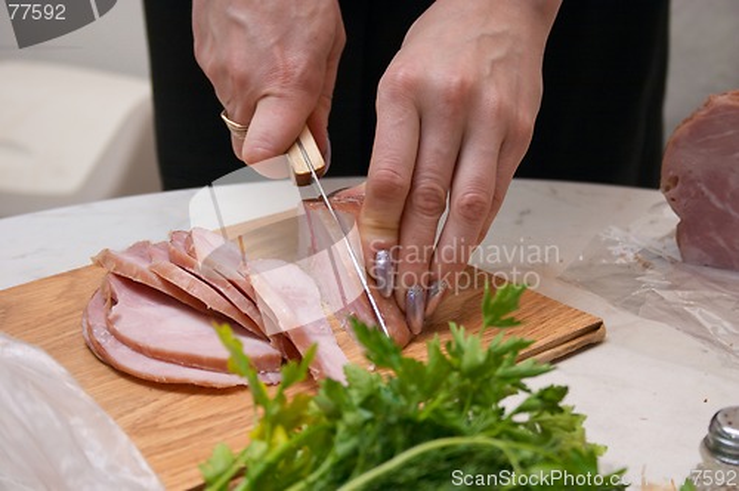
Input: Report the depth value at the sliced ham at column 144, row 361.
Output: 25.9 inches.
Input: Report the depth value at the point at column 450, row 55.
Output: 26.4 inches.
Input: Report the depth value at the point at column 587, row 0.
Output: 35.3 inches.
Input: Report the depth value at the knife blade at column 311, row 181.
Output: 27.7 inches.
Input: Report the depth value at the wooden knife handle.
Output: 27.8 inches.
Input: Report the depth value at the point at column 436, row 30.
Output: 26.9 inches.
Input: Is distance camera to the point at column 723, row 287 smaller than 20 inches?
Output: Nope.
